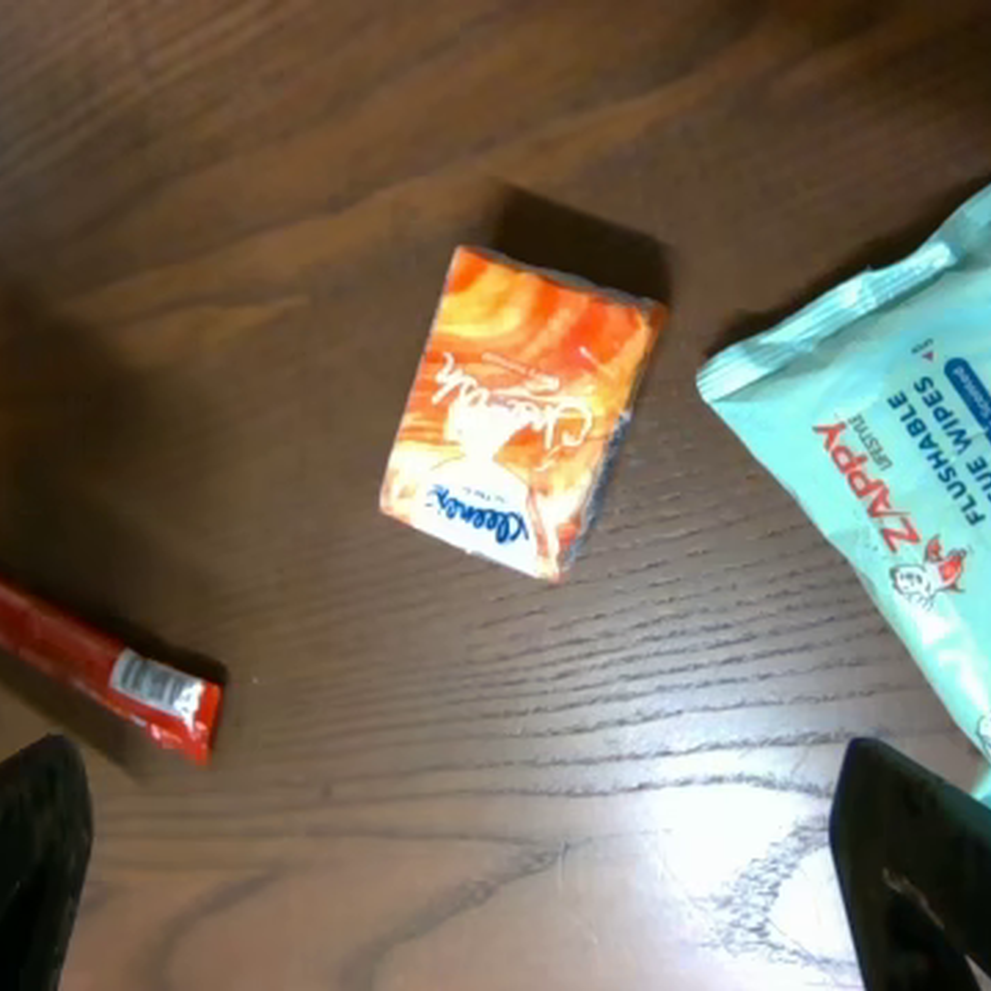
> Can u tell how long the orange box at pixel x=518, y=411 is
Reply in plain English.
Probably 2.9 inches.
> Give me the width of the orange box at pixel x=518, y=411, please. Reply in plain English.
About 2.0 inches.
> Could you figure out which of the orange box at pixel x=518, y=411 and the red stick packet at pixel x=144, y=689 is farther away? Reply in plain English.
Farther: the red stick packet
